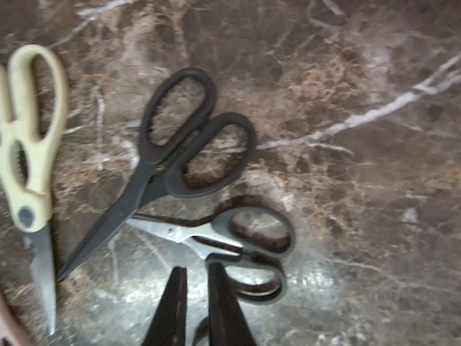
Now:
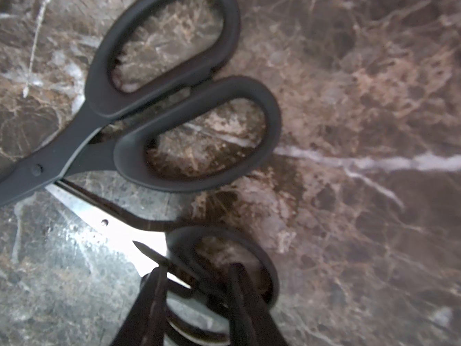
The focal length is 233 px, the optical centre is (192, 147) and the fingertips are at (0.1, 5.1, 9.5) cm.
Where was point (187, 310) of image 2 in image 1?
[241, 271]
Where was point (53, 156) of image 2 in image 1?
[127, 200]
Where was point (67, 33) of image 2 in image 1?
[117, 124]
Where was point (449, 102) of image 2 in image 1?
[350, 82]
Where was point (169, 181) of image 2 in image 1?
[201, 189]
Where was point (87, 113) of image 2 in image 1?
[142, 165]
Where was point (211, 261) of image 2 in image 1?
[245, 234]
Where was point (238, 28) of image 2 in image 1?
[213, 88]
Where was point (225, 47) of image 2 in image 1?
[210, 100]
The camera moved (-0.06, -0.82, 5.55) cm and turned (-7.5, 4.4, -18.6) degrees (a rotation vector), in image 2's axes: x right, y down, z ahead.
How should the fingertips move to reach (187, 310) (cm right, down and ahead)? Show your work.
Match in image 1: (241, 271)
Lens distortion: small
Without the rotation = (241, 271) rotated by (7.5, -4.4, 18.6) degrees = (186, 240)
Shift in y = 240 − 310 = -70 px
Pixels from centre = 240 − 147 = 93 px
Depth = (focal length × move down − pixels from centre × move ahead) ÷ shift = (233 × (-0.82) − 93 × 5.55) ÷ (-70) = (-191.06 − 516.15) ÷ (-70) = -707.21 ÷ (-70) = 10.1 cm
Right of the camera ≈ -0.2 cm
Down from the camera ≈ 6.6 cm
From the fingertips = (right, down, depth) − fingertips = (-0.2, 6.6, 10.1) − (0.1, 5.1, 9.5) = (-0.3, 1.5, 0.6) cm
Would closing now pinch that exact spot? maybe
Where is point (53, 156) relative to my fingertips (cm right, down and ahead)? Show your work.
Match in image 1: (127, 200)
Lens distortion: small
Without the rotation = (127, 200) rotated by (7.5, -4.4, 18.6) degrees = (100, 144)
Shift in x = 100 − 53 = 47 px
Pixels from centre = 100 − 192 = -92 px
Depth = (focal length × move right − pixels from centre × move ahead) ÷ shift = (233 × (-0.06) − (-92) × 5.55) ÷ 47 = (-13.98 − (-510.6)) ÷ 47 = 496.62 ÷ 47 = 10.6 cm
Right of the camera = (x − centre x) × depth ÷ focal length = (53 − 192) × 10.6 ÷ 233 = -6.3 cm
Down from the camera = (y − centre y) × depth ÷ focal length = (156 − 147) × 10.6 ÷ 233 = 0.4 cm
From the fingertips = (right, down, depth) − fingertips = (-6.3, 0.4, 10.6) − (0.1, 5.1, 9.5) = (-6.4, -4.7, 1.1) cm
Would closing now pinch that exact spot? no
